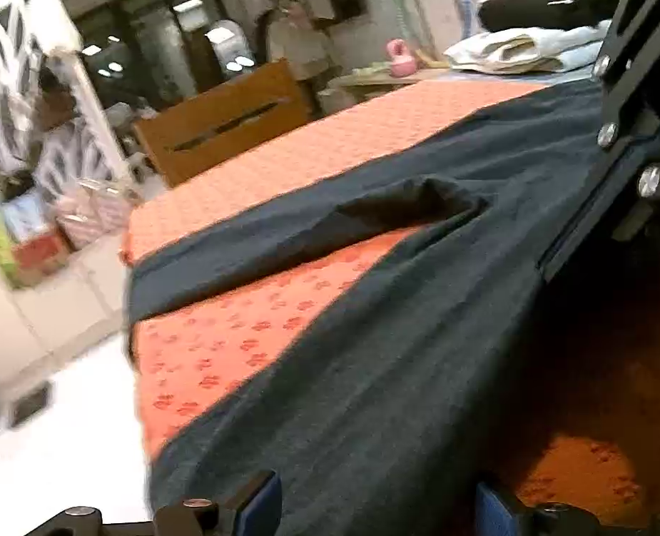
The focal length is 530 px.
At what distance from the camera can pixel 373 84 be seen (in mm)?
3815

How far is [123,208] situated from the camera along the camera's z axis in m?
2.420

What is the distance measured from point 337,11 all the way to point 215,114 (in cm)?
361.2

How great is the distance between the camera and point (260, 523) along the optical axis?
0.356 ft

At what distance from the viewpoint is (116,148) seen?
255.7 centimetres

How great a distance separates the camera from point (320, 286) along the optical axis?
0.343 m

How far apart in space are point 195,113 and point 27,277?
1.559m

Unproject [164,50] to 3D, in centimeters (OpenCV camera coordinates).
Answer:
(-168.5, -224.0, 495.7)

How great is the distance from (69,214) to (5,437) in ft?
3.519

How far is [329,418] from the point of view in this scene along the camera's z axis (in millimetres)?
211

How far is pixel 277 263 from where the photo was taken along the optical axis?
1.264 feet

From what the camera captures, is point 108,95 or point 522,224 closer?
point 522,224

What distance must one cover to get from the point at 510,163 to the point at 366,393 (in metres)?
0.250

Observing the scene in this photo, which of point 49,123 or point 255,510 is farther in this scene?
point 49,123

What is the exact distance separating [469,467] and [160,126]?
4.073 feet

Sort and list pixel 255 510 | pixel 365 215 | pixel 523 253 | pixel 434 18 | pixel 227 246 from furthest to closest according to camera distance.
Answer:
pixel 434 18 → pixel 227 246 → pixel 365 215 → pixel 523 253 → pixel 255 510

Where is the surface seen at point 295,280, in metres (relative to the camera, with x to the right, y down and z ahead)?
(-0.023, 0.008, 0.361)

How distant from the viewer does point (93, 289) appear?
2.424 m

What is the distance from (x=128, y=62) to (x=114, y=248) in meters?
3.227

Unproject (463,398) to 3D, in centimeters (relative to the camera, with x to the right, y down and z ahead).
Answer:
(4.6, 4.4, 17.6)

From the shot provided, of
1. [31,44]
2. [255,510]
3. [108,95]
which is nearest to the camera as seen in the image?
[255,510]

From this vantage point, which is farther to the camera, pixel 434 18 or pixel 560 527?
pixel 434 18

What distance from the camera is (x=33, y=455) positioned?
1.824 metres
